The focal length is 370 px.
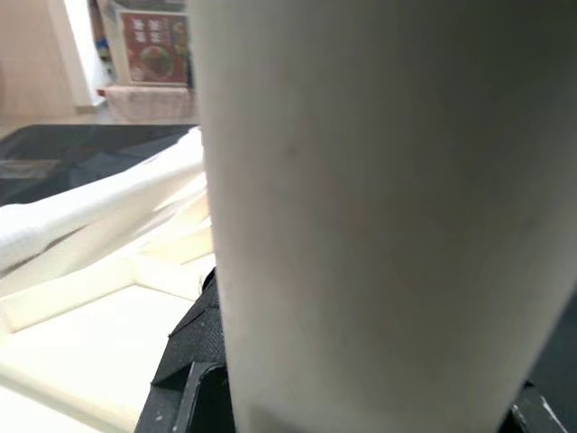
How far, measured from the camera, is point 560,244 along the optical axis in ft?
0.161

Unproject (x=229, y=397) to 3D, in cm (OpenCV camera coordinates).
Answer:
(-1.1, 3.3, 6.4)

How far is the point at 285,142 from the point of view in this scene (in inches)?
1.80

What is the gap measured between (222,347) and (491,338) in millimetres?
44

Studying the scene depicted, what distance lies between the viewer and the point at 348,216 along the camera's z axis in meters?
0.048

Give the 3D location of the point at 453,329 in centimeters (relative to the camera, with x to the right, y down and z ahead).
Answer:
(2.4, 1.7, 5.3)

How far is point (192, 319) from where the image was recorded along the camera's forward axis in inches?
2.76

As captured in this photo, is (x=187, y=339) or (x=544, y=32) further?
(x=187, y=339)

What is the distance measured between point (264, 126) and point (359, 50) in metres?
0.014

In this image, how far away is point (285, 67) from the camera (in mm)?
43

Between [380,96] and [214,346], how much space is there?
0.162 feet

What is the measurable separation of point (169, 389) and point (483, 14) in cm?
6.9

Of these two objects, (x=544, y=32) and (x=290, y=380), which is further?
(x=290, y=380)

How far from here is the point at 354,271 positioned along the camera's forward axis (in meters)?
0.051

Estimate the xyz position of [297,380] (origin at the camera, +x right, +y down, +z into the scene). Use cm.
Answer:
(0.1, 2.9, 6.1)

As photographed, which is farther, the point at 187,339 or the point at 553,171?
the point at 187,339

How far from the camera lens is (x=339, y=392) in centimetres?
6.1

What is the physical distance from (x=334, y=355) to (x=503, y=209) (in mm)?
33

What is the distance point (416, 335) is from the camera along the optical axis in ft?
0.176

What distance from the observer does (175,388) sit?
0.061m
